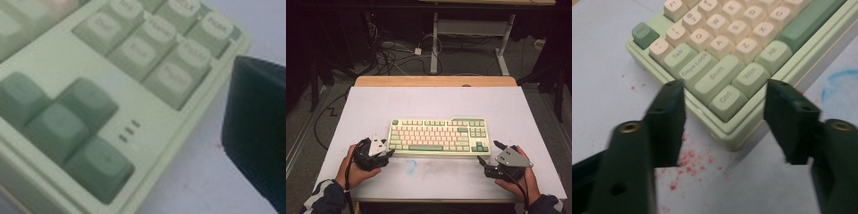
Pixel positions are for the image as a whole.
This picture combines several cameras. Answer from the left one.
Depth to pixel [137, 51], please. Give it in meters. 0.187
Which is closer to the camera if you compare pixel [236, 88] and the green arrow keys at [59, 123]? pixel [236, 88]
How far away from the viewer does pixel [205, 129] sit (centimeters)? 22.4
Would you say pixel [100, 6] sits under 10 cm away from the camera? no
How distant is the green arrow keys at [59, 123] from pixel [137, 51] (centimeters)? 5.8
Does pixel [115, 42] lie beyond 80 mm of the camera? yes
